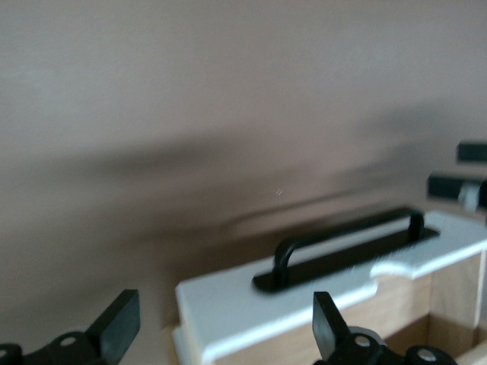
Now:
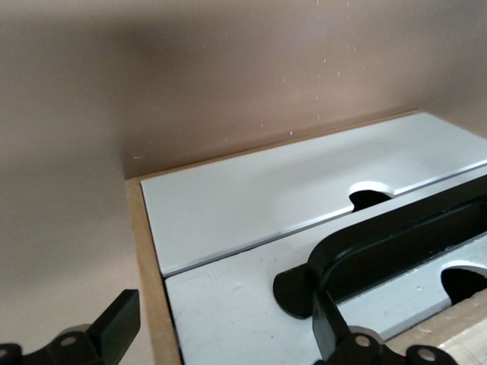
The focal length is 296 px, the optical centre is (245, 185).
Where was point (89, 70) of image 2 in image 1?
[150, 261]
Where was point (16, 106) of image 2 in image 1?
[109, 285]
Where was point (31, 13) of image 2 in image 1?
[128, 239]
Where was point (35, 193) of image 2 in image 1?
hidden
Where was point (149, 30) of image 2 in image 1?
[185, 236]
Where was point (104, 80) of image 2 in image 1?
[158, 265]
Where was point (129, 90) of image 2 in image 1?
[171, 269]
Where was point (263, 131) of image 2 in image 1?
hidden
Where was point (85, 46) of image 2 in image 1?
[150, 249]
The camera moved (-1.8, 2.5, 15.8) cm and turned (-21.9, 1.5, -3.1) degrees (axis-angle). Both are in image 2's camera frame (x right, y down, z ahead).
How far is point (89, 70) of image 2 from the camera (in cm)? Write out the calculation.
Same point in image 1: (150, 261)
Lens distortion: small
With the camera's turn undone = (150, 261) rotated by (21.9, -1.5, 3.1) degrees = (142, 141)
Shift in y = 141 − 70 = 71 px
Pixels from centre = 141 − 185 = -44 px
Depth = (focal length × move down − pixels from centre × move ahead) ÷ shift = (296 × 2.5 − (-44) × 15.8) ÷ 71 = (740 − (-695.2)) ÷ 71 = 1435.2 ÷ 71 = 20.2 cm
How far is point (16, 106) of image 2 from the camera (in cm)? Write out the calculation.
Same point in image 1: (109, 285)
Lens distortion: small
With the camera's turn undone = (109, 285) rotated by (21.9, -1.5, 3.1) degrees = (104, 161)
Shift in x = 104 − 16 = 88 px
Pixels from centre = 104 − 245 = -141 px
Depth = (focal length × move right − pixels from centre × move ahead) ÷ shift = (296 × (-1.8) − (-141) × 15.8) ÷ 88 = (-532.8 − (-2227.8)) ÷ 88 = 1695 ÷ 88 = 19.3 cm
